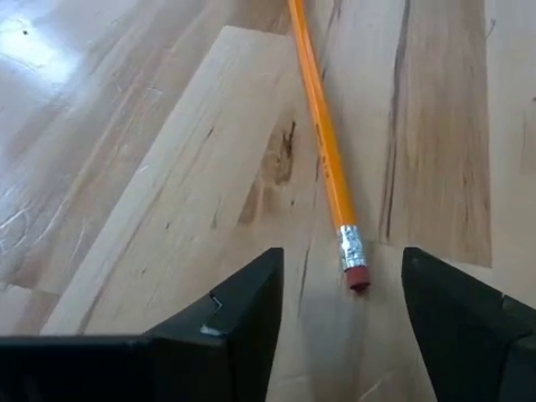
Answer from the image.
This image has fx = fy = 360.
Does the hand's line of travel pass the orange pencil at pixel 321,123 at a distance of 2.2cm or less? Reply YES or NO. NO
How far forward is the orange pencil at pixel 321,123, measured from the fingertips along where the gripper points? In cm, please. 5.4cm
